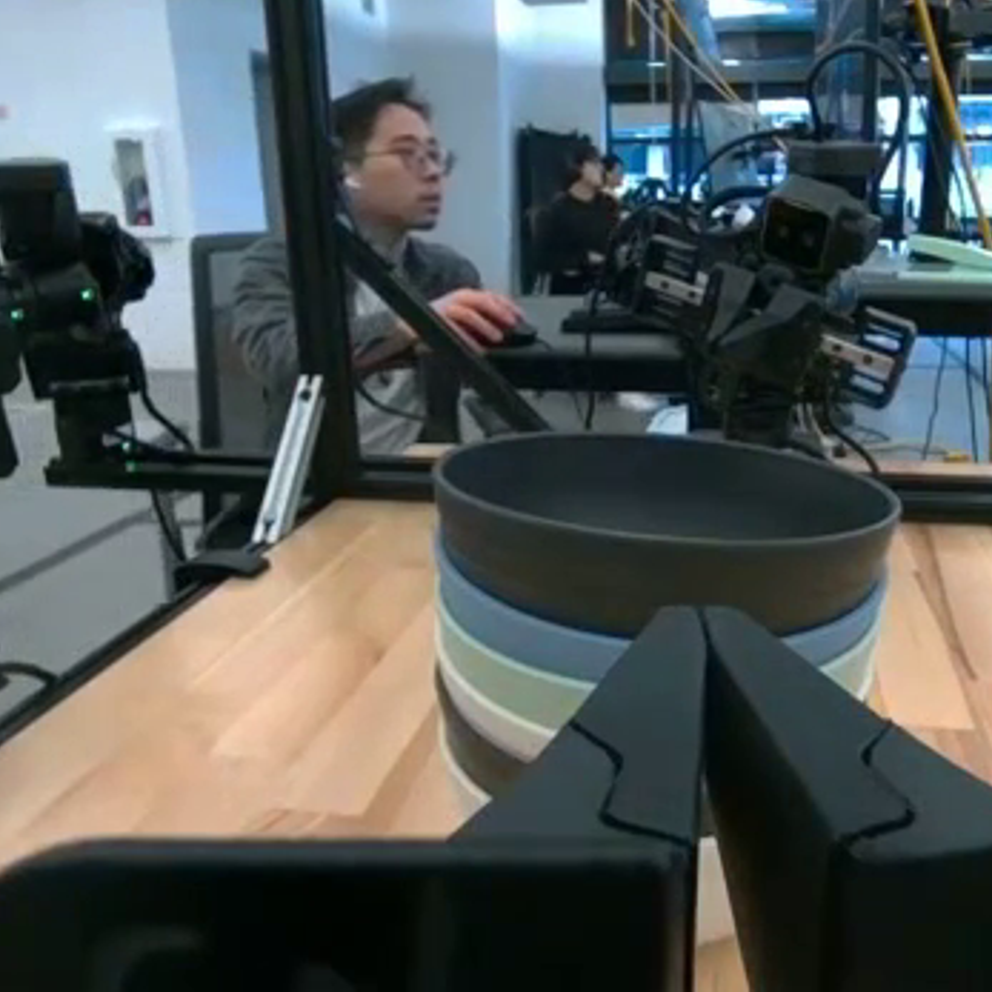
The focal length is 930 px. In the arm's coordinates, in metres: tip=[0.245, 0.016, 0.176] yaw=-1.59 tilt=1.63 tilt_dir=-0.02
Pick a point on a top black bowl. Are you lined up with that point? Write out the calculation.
Top black bowl: pixel (753, 550)
Where the gripper would land if lowered straight down: below the picture
Offset right in the picture ≈ 0.025 m
Offset up in the picture ≈ 0.141 m
Picture right, in the arm's axes = (cos(yaw), sin(yaw)) = (cos(-1.59), sin(-1.59)) = (-0.019, -1.000)
Picture up, in the arm's axes = (-sin(yaw), cos(yaw)) = (1.000, -0.019)
Move = offset right × picture right + offset up × picture up = 0.025 × (-0.019, -1.000) + 0.141 × (1.000, -0.019) = (0.141, -0.028) m
Target = tip + move = (0.245, 0.016) + (0.141, -0.028) = (0.386, -0.012) m
Length of the move = √(0.141² + (-0.028)²) = 0.144 m
Lined up (within 0.02 m)? 0.144 ≥ 0.02, so no
